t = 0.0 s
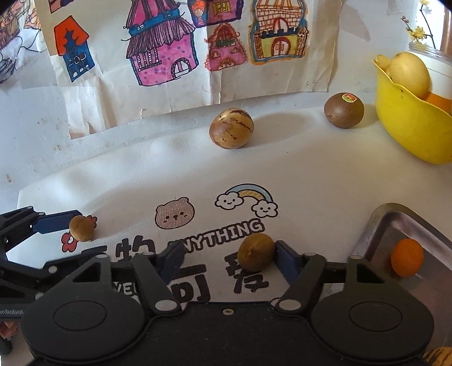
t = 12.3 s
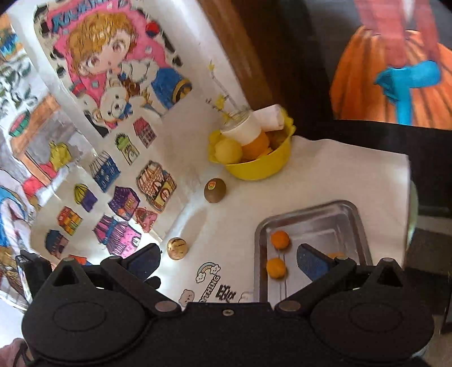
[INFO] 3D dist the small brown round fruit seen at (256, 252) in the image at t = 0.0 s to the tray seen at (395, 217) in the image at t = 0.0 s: 14.7 centimeters
